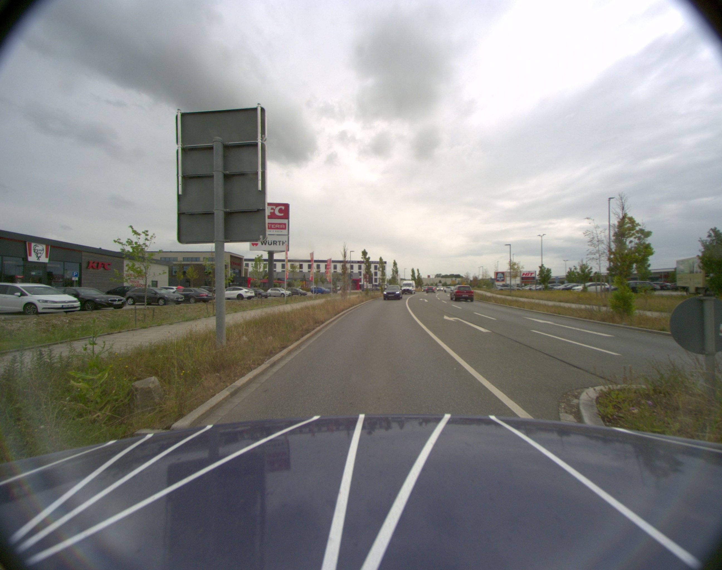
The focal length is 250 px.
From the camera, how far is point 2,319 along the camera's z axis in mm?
12176

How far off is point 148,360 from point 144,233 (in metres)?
11.6

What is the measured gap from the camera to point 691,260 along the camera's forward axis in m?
21.5

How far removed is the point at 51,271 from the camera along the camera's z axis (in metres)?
28.9

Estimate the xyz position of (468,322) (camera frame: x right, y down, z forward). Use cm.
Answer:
(466, 151, 1113)

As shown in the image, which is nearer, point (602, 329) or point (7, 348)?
point (7, 348)

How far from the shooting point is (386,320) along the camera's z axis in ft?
39.9

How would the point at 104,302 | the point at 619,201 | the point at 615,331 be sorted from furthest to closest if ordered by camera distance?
the point at 104,302 > the point at 619,201 > the point at 615,331

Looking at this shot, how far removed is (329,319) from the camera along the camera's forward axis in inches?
460

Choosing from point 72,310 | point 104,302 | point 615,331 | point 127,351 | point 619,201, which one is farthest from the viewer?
point 104,302

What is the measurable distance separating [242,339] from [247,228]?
11.2 feet

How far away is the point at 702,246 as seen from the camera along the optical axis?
59.0 feet

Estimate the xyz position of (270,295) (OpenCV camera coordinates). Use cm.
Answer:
(-1310, 115, 3595)

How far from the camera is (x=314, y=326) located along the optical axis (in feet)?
28.5

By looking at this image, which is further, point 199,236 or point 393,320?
point 393,320

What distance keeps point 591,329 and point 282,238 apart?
177ft

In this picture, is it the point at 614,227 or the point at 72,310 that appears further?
the point at 72,310

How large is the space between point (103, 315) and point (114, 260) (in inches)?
1108

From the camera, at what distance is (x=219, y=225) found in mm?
6441

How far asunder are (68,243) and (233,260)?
32.6 meters

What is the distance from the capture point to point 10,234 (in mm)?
24277

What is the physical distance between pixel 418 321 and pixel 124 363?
994cm

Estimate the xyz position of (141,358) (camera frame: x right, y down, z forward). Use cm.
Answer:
(-436, 140, 499)
